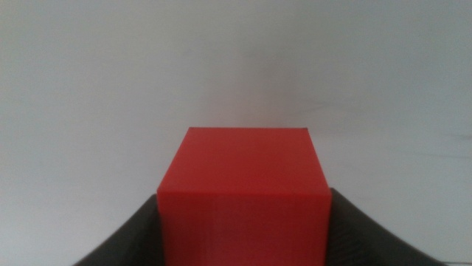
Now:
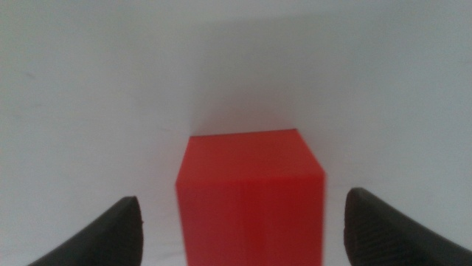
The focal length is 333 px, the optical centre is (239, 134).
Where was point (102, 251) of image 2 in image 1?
on the gripper
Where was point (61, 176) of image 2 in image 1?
[412, 14]
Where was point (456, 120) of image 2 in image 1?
out of view
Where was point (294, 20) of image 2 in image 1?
out of view
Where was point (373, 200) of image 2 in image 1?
on the gripper
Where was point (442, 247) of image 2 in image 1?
on the gripper
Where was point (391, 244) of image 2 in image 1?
on the gripper
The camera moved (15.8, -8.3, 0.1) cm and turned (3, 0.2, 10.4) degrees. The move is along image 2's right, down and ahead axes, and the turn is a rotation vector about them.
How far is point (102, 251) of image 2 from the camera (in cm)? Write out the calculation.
Same point in image 1: it moves with the camera, so can't triangulate
Estimated depth ≈ 8.8 cm
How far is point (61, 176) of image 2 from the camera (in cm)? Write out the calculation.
Same point in image 1: (412, 14)
Lens distortion: small
With the camera's turn undone = (412, 14) rotated by (-3, -0.2, -10.4) degrees = (385, 5)
Shift in x = 385 - 61 = 324 px
Pixels from centre = 385 - 239 = 146 px
Depth = (focal length * move right - pixels from centre * move ahead) / shift = (333 * 15.8 - 146 * 0.1) / 324 = (5261.4 - 14.6) / 324 = 5246.8 / 324 = 16.2 cm
